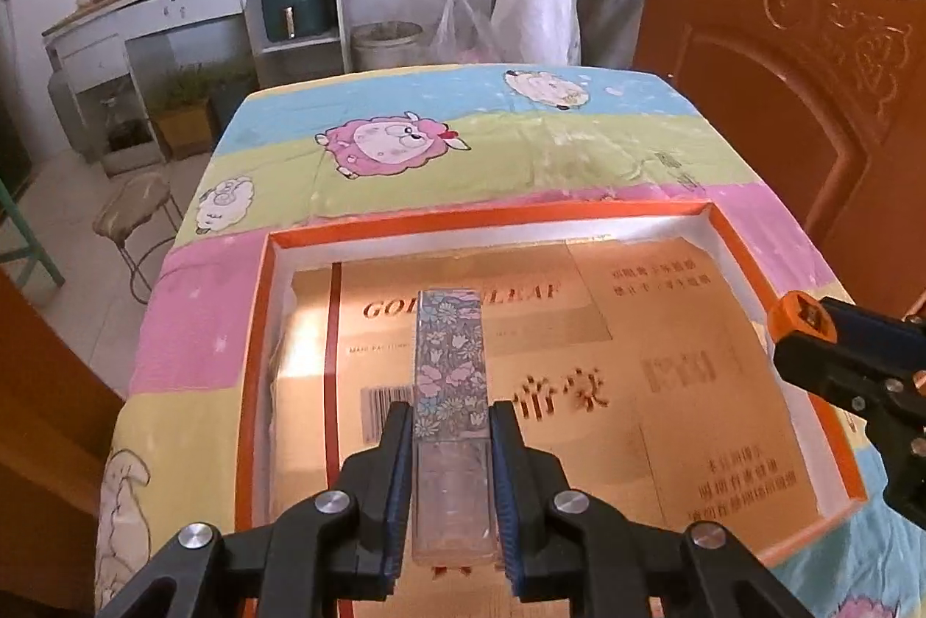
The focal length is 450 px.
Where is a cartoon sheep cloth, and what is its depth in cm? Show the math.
Pixel: (382, 144)
Opposite edges: (331, 153), (458, 134)
Span in pixels = √((458 − 331)² + (153 − 134)²) = 128 px
True span ≈ 11.2 cm
Distance from the camera = focal length × true span / span in pixels = 450 × 11.2 / 128 = 39.4 cm
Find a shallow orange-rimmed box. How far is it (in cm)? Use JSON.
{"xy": [333, 247], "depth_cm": 26.6}
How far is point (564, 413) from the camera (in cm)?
21.0
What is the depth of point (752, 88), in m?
0.578
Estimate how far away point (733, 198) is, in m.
0.340
